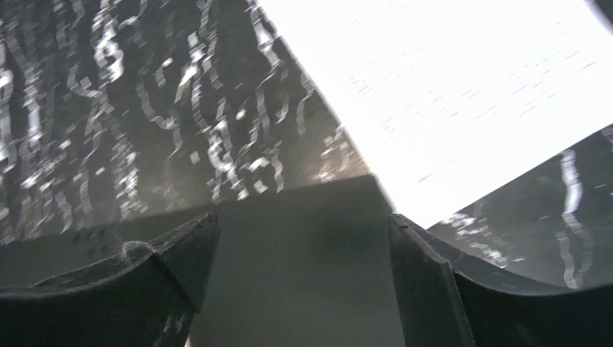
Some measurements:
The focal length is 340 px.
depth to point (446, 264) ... 8.5 cm.
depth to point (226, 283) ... 31.2 cm.
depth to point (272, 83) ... 30.8 cm.
